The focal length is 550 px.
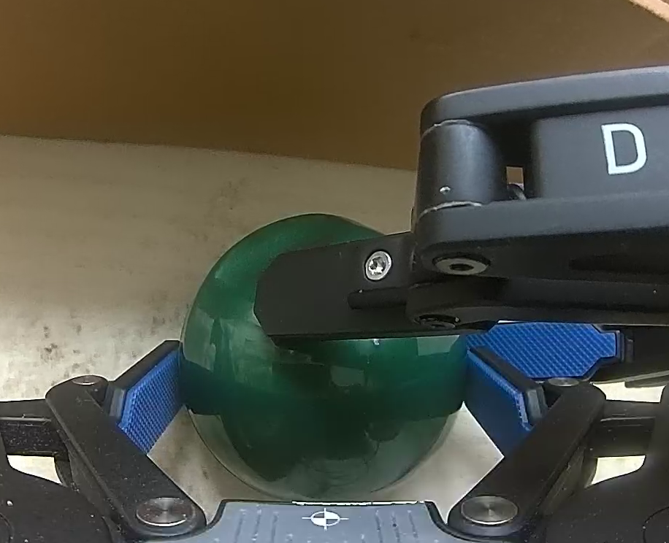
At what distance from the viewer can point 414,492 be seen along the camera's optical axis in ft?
0.58

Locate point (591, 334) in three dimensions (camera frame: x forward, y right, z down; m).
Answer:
(0.124, 0.064, 0.016)

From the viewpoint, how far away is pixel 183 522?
0.06 metres

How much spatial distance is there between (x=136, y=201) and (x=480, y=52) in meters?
0.12

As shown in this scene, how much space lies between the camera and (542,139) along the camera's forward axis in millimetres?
60

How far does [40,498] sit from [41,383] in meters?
0.10

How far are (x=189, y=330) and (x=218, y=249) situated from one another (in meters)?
0.06

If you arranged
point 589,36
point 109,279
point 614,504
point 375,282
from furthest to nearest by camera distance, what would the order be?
1. point 109,279
2. point 589,36
3. point 375,282
4. point 614,504

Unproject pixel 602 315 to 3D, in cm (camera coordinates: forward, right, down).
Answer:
(7.8, 4.2, 0.7)

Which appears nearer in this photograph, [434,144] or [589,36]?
[434,144]

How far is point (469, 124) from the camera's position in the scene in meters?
0.07

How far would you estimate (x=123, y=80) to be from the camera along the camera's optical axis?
144mm

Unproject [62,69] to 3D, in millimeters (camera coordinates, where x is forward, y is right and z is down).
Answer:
(134, -78, -57)

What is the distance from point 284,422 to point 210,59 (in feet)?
0.32

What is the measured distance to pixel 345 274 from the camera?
9.6cm

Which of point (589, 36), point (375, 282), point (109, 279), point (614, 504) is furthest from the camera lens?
point (109, 279)

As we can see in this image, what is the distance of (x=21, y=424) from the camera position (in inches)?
3.47

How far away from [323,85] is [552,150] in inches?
4.28

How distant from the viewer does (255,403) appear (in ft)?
0.39

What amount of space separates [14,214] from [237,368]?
0.10m

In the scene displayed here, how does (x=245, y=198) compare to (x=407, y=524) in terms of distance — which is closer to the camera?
(x=407, y=524)

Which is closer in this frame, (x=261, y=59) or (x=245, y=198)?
(x=261, y=59)

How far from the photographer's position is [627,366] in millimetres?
119
